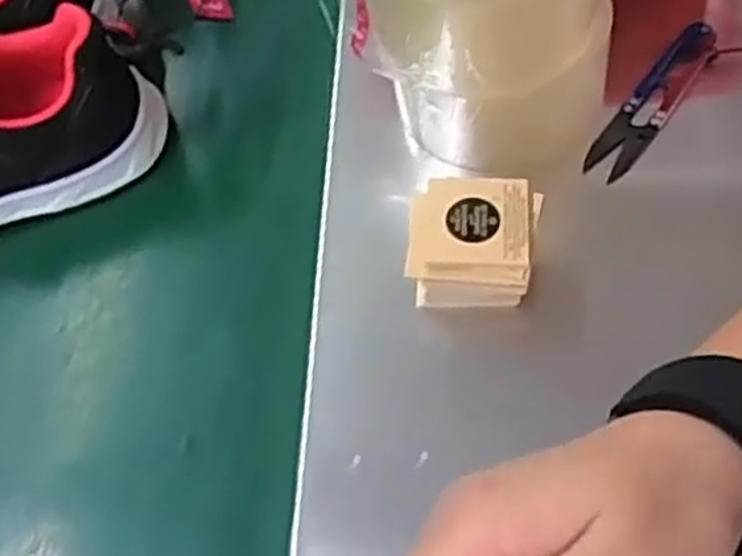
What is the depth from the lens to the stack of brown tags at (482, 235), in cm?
42.2
